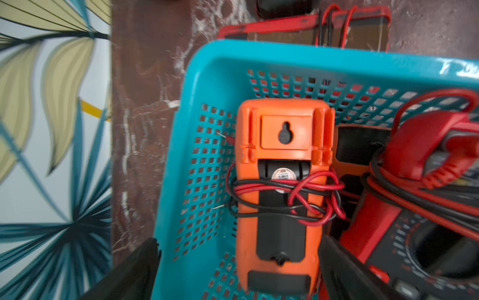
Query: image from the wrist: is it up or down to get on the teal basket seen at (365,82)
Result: Up
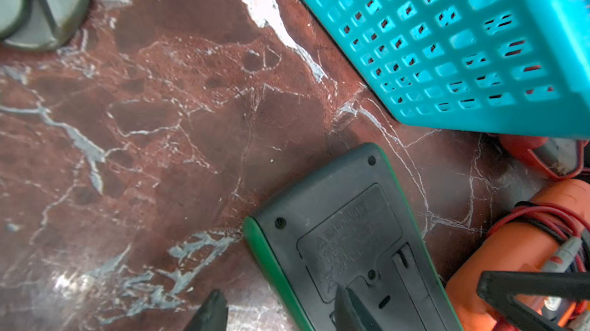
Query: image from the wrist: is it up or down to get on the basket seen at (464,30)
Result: Up
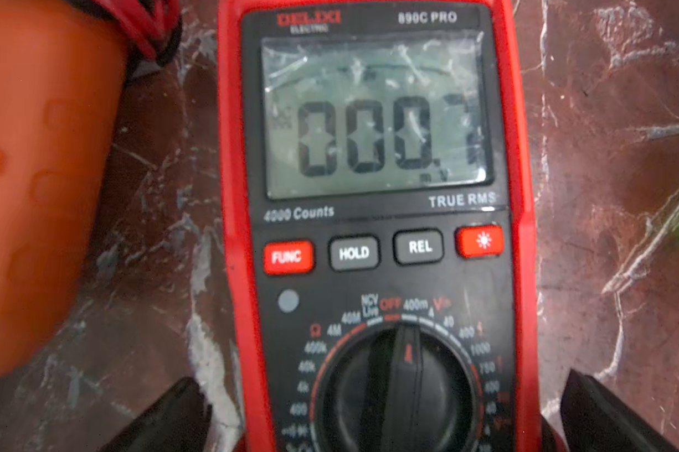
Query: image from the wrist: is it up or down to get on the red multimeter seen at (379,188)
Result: Up
